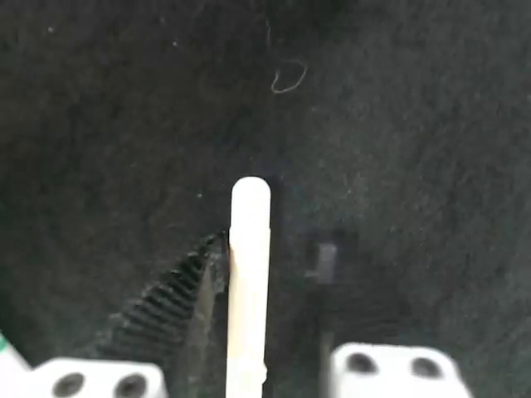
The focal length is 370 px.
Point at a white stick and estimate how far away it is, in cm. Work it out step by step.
Pixel: (248, 273)
Edge pixels: (228, 287), (267, 287)
Span in the image = 267 - 228 = 39 px
Actual span ~ 1.3 cm
Depth = focal length * actual span / span in the image = 370 * 1.3 / 39 = 12.3 cm
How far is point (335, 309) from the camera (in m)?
0.098
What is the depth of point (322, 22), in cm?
11.3
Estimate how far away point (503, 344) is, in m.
0.149
